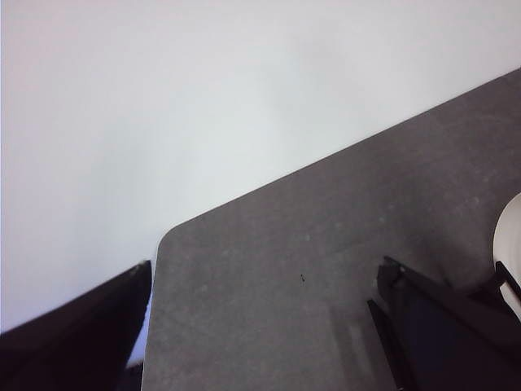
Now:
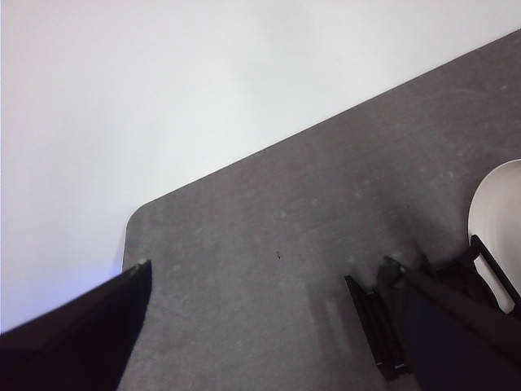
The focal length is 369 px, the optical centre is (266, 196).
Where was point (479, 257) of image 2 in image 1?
[505, 284]
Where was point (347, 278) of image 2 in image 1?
[369, 302]
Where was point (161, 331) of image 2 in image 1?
[188, 349]
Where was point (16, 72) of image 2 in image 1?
[65, 104]
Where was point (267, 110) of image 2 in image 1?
[293, 137]
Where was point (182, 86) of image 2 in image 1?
[213, 116]
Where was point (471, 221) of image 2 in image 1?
[496, 247]
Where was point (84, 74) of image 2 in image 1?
[125, 106]
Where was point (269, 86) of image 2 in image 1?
[294, 114]
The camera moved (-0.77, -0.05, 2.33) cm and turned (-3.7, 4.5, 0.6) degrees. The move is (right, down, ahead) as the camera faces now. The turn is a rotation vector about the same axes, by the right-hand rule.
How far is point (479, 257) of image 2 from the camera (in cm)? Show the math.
Match in image 1: (505, 284)
Lens distortion: small
With the camera's turn undone = (505, 284) rotated by (3.7, -4.5, -0.6) degrees = (464, 254)
Disparity in x = 464 - 479 = -15 px
Pixels from centre = 464 - 266 = 198 px
Depth = (focal length * move right - pixels from centre * move ahead) / disparity = (369 * (-0.77) - 198 * 2.33) / (-15) = (-284.13 - 461.34) / (-15) = -745.47 / (-15) = 49.7 cm
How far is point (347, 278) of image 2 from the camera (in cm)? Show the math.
Match in image 1: (369, 302)
Lens distortion: small
With the camera's turn undone = (369, 302) rotated by (3.7, -4.5, -0.6) degrees = (338, 274)
Disparity in x = 338 - 347 = -9 px, too small to triangulate
Depth by eye ≈ 51.3 cm
